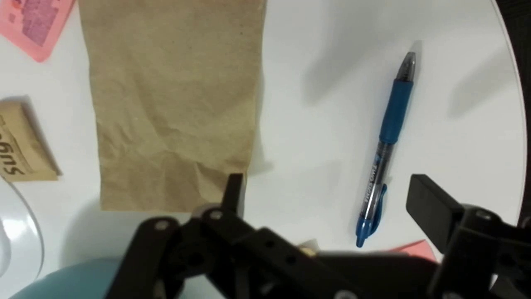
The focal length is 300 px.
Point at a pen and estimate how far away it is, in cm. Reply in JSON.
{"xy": [403, 84], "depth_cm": 17.7}
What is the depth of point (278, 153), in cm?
20.6
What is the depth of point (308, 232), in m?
0.233
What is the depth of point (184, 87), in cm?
18.6
